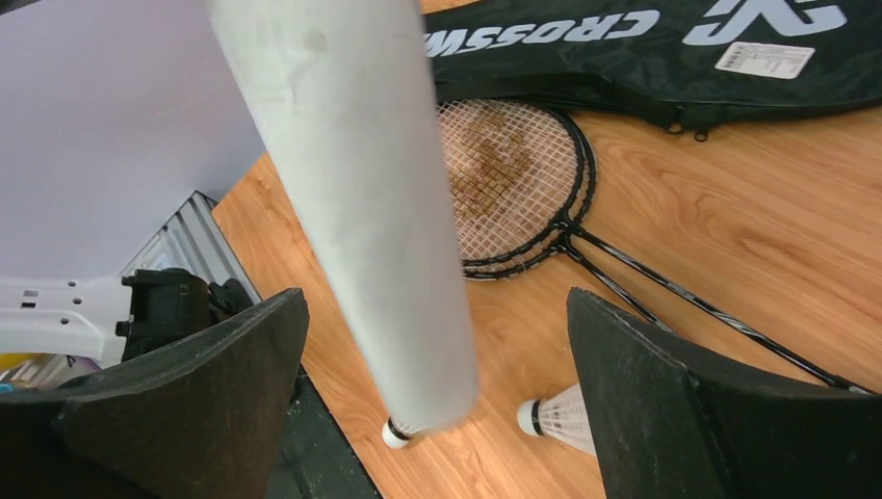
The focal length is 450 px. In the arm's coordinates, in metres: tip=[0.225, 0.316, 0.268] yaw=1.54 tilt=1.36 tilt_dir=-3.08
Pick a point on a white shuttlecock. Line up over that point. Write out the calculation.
White shuttlecock: pixel (552, 418)
Spot straight below the gripper: (555, 394)
Gap right in the picture ≈ -0.002 m
Gap up in the picture ≈ -0.017 m
Picture right, in the arm's axes = (cos(yaw), sin(yaw)) = (cos(1.54), sin(1.54)) = (0.031, 1.000)
Picture up, in the arm's axes = (-sin(yaw), cos(yaw)) = (-1.000, 0.031)
Move = gap right * picture right + gap up * picture up = -0.002 * (0.031, 1.000) + (-0.017) * (-1.000, 0.031) = (0.017, -0.003) m
Target = tip + move = (0.225, 0.316) + (0.017, -0.003) = (0.242, 0.313) m
Length of the move = sqrt(0.017^2 + (-0.003)^2) = 0.017 m
Lined up before moving (within 0.02 m)? 0.017 < 0.02, so yes
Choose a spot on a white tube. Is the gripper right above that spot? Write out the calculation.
White tube: pixel (326, 57)
Spot straight below the gripper: (555, 394)
Gap right in the picture ≈ -0.011 m
Gap up in the picture ≈ 0.071 m
Picture right, in the arm's axes = (cos(yaw), sin(yaw)) = (cos(1.54), sin(1.54)) = (0.031, 1.000)
Picture up, in the arm's axes = (-sin(yaw), cos(yaw)) = (-1.000, 0.031)
Move = gap right * picture right + gap up * picture up = -0.011 * (0.031, 1.000) + 0.071 * (-1.000, 0.031) = (-0.071, -0.009) m
Target = tip + move = (0.225, 0.316) + (-0.071, -0.009) = (0.154, 0.307) m
Length of the move = sqrt((-0.071)^2 + (-0.009)^2) = 0.072 m
Lined up (within 0.02 m)? 0.072 >= 0.02, so no
